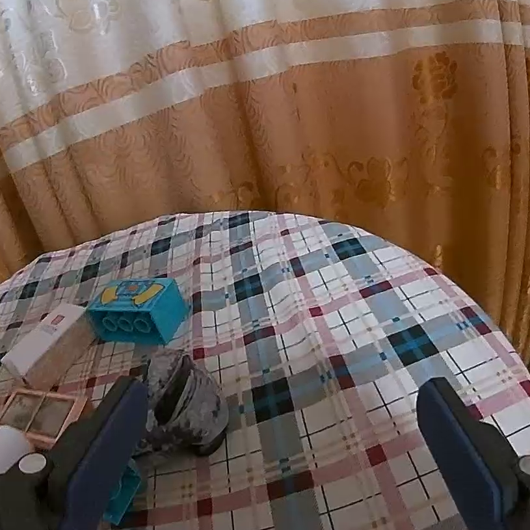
### Grasp planning: width of the blue block at (147,311)? A rough figure will do. Tell me briefly.
Looks like 0.05 metres.

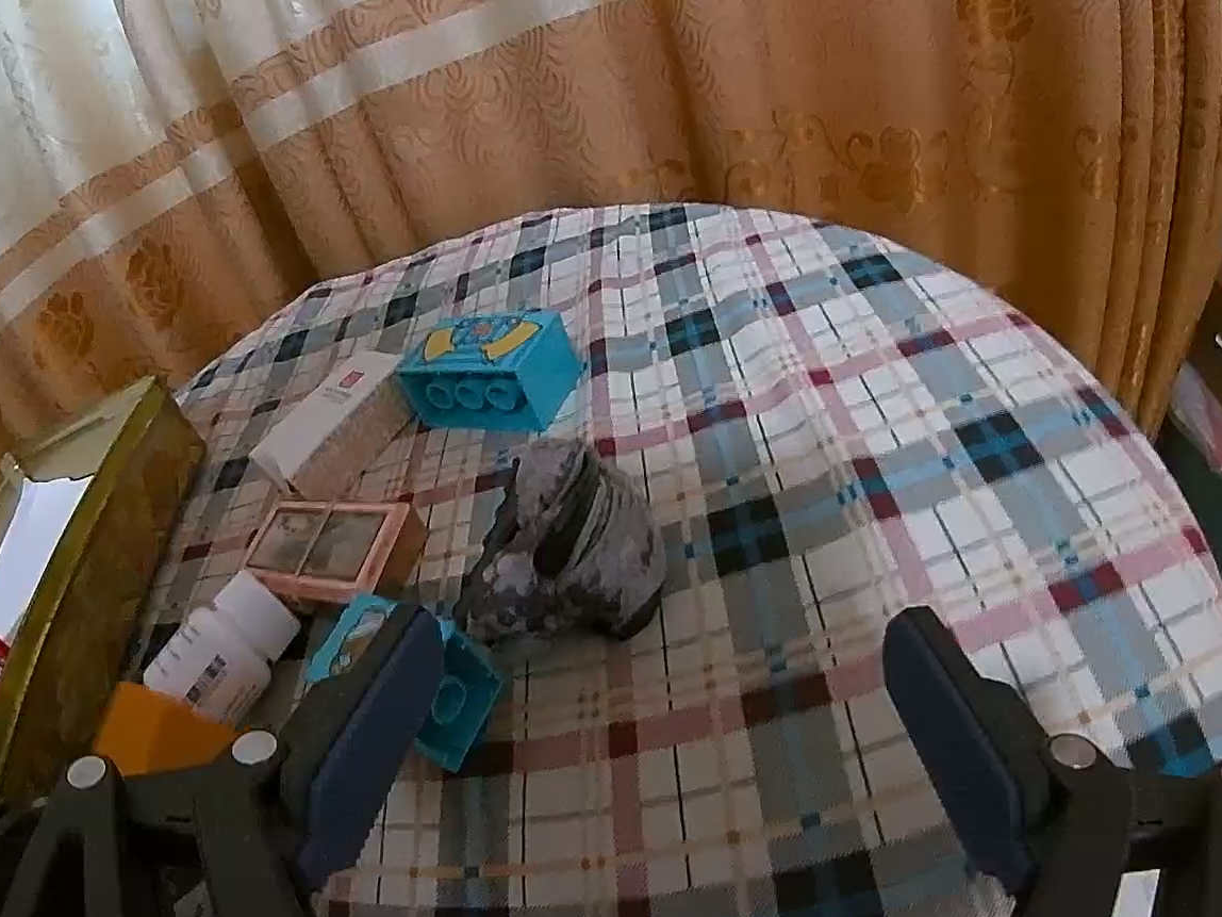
### Grasp planning: width of the grey toy? A rough figure will do. Tell me briefly.
Looks like 0.05 metres.

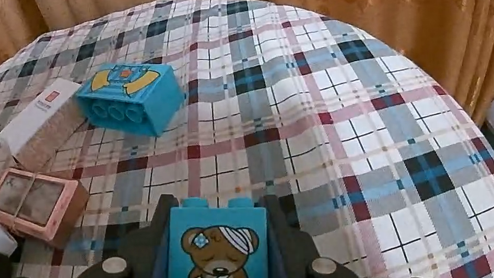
### Grasp planning: width of the blue bear block at (126,97)? A rough figure will do. Tell me briefly.
Looks like 0.05 metres.

